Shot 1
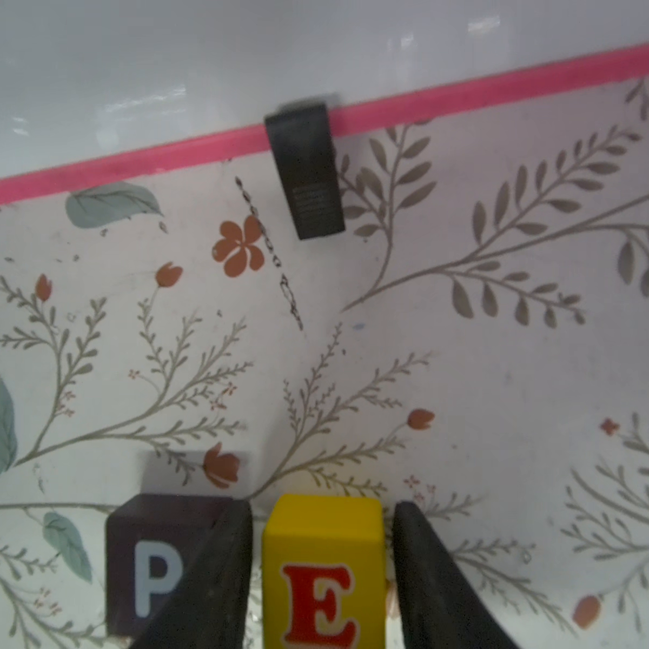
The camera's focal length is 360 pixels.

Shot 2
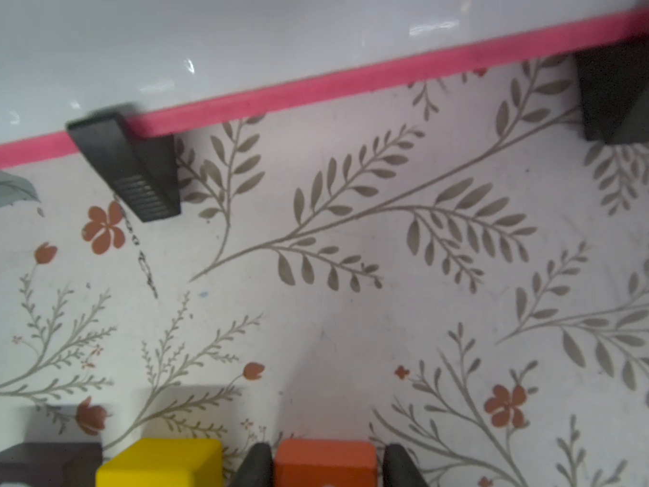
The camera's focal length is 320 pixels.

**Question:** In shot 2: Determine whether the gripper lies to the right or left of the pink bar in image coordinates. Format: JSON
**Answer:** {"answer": "left"}

